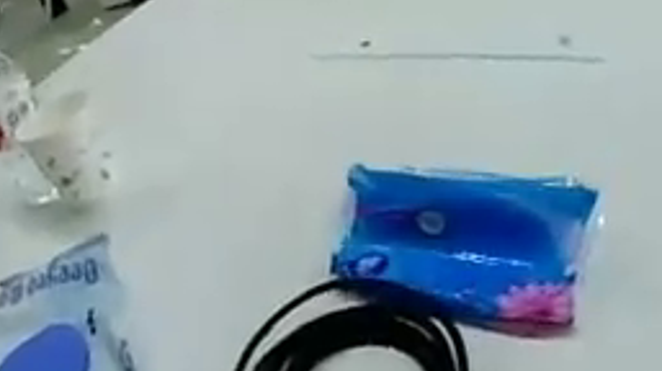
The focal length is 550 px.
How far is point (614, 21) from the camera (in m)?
0.467
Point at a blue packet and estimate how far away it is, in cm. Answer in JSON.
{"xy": [488, 243], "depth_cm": 26.4}
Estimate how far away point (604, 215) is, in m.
0.284
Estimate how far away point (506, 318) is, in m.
0.241
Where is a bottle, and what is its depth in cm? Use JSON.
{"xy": [1, 94], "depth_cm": 36.5}
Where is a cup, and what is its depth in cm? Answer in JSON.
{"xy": [52, 132], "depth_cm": 34.7}
